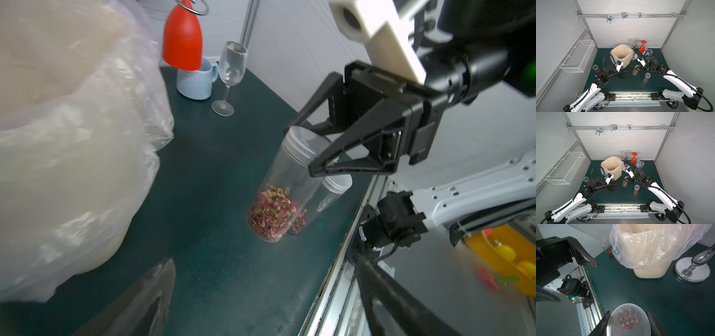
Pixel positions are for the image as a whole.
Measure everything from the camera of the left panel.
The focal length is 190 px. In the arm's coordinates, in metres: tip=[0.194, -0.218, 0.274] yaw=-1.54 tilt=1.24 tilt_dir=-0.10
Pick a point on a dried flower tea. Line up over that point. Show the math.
Dried flower tea: pixel (272, 210)
Spot straight below the gripper: (204, 321)
Error right in the image: about 0.035 m
Error up in the image: about 0.076 m
Image right, in the arm's axes = (cos(yaw), sin(yaw)) = (cos(-1.54), sin(-1.54)) = (0.031, -1.000)
Image up, in the arm's axes = (-sin(yaw), cos(yaw)) = (1.000, 0.031)
Move = error right * image right + error up * image up = 0.035 * (0.031, -1.000) + 0.076 * (1.000, 0.031) = (0.077, -0.033) m
New position = tip + move = (0.194, -0.218) + (0.077, -0.033) = (0.271, -0.251) m
Length of the move = sqrt(0.077^2 + (-0.033)^2) = 0.084 m
Lined up already (within 0.02 m)? 0.084 >= 0.02, so no
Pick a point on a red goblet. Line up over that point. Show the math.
Red goblet: pixel (181, 37)
Spot straight below the gripper: (204, 321)
Error right in the image: about -0.147 m
Error up in the image: about 0.393 m
Image right, in the arm's axes = (cos(yaw), sin(yaw)) = (cos(-1.54), sin(-1.54)) = (0.031, -1.000)
Image up, in the arm's axes = (-sin(yaw), cos(yaw)) = (1.000, 0.031)
Move = error right * image right + error up * image up = -0.147 * (0.031, -1.000) + 0.393 * (1.000, 0.031) = (0.388, 0.159) m
New position = tip + move = (0.194, -0.218) + (0.388, 0.159) = (0.582, -0.059) m
Length of the move = sqrt(0.388^2 + 0.159^2) = 0.419 m
Lined up already (within 0.02 m)? 0.419 >= 0.02, so no
